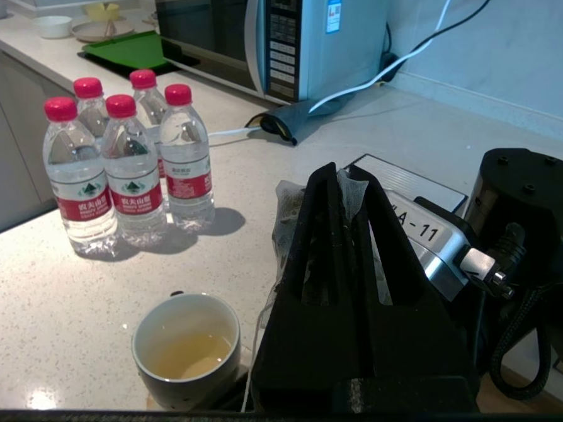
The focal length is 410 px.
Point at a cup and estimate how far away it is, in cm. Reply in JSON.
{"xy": [193, 315], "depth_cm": 39.1}
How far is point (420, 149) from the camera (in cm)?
82.4
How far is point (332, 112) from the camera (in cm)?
92.3
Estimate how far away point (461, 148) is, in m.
0.83
